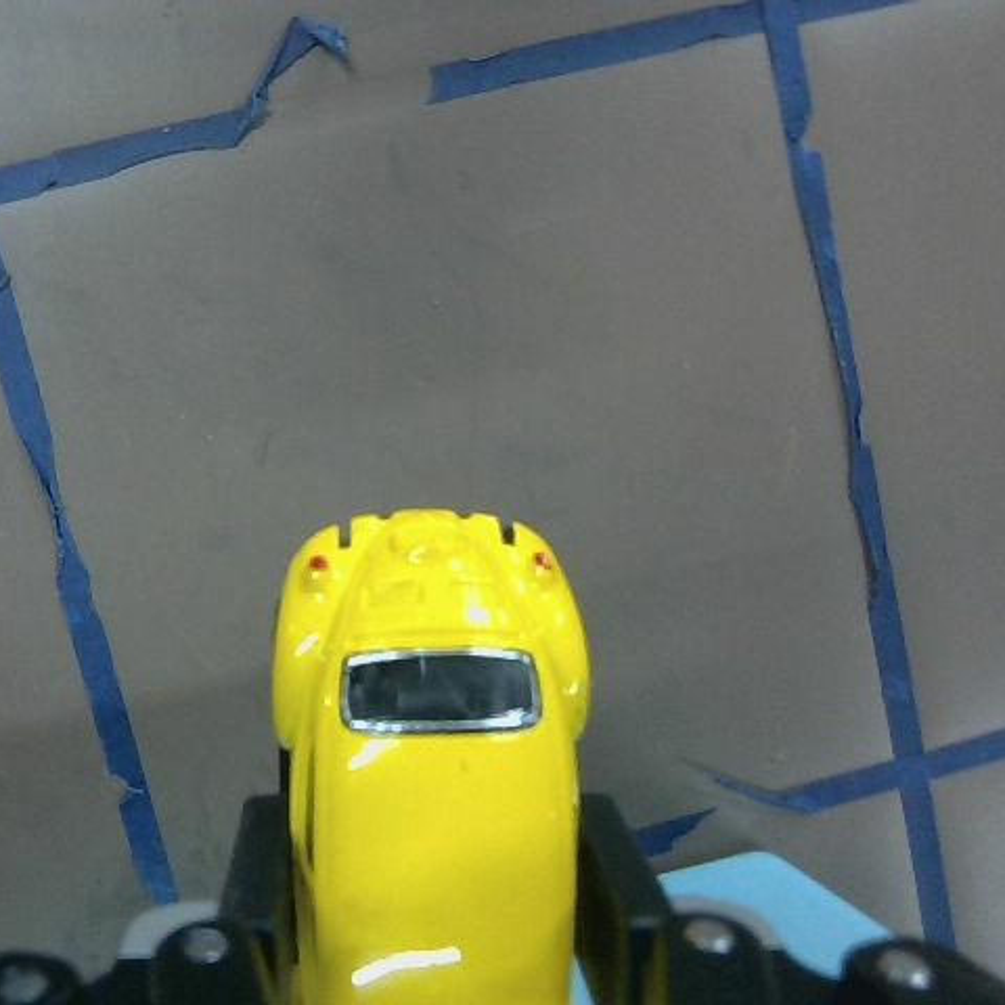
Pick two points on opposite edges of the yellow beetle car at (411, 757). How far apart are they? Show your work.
Physical size ~ 4.2 cm
Edges: (285, 757), (574, 757)
Size in the image = 574 - 285 = 289 px
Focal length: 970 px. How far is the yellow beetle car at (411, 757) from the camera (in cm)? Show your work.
Distance = focal length * physical size / size in the image = 970 * 4.2 / 289 = 14.1 cm
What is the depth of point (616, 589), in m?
0.294
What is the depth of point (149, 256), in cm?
27.8
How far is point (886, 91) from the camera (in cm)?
28.4
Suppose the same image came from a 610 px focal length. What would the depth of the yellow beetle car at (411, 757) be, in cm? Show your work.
Distance = focal length * physical size / size in the image = 610 * 4.2 / 289 = 8.9 cm
